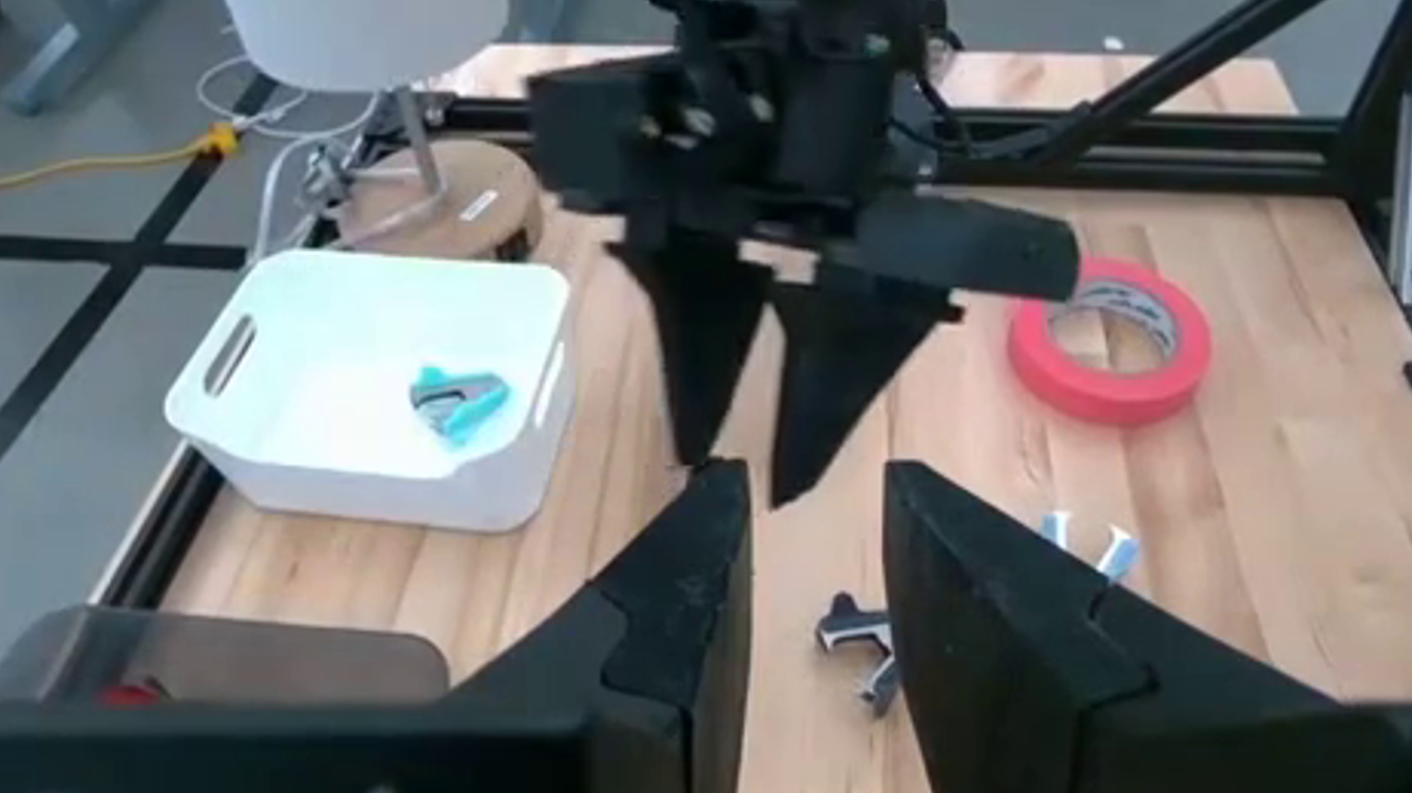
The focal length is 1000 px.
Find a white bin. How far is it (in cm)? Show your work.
Position in the image: (338, 319)
Endpoints: (358, 516), (384, 257)
Size in pixels = √((384 - 358)² + (516 - 257)²) = 260 px
Actual size ≈ 15.3 cm
Distance from the camera = focal length × actual size / size in pixels = 1000 × 15.3 / 260 = 58.8 cm
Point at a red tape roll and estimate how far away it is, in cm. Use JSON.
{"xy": [1107, 396], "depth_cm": 57.4}
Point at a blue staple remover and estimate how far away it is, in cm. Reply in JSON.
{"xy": [454, 402], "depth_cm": 58.8}
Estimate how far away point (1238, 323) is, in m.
0.638
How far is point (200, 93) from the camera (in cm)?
244.1
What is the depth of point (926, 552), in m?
0.088
